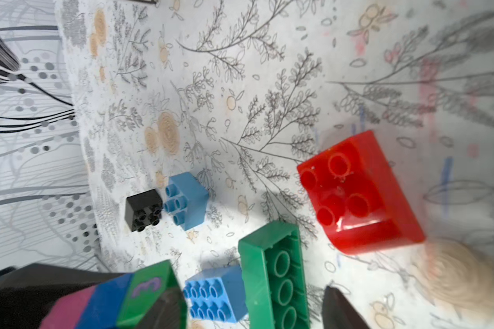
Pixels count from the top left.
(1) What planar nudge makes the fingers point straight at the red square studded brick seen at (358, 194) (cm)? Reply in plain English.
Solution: To face the red square studded brick seen at (358, 194) head-on, the hand should translate 4.0 cm to the right and 3.0 cm up.
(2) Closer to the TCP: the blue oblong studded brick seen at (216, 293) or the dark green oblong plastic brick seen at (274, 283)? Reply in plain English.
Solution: When the blue oblong studded brick seen at (216, 293) and the dark green oblong plastic brick seen at (274, 283) are compared by distance to the fingertips, the closer is the dark green oblong plastic brick.
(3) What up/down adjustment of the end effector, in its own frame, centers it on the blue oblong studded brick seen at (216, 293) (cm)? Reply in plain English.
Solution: For the arm to point straight at the blue oblong studded brick seen at (216, 293), its up/down shift in the end effector's frame is 8.2 cm down.
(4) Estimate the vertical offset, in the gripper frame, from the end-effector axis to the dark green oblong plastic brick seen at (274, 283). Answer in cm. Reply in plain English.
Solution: The up/down move of the end effector in its own frame that lines it up with the dark green oblong plastic brick seen at (274, 283) is 3.6 cm down.
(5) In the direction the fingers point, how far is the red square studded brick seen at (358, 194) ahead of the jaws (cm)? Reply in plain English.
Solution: Along where the gripper points, the separation between its tips and the red square studded brick seen at (358, 194) is 2.0 cm.
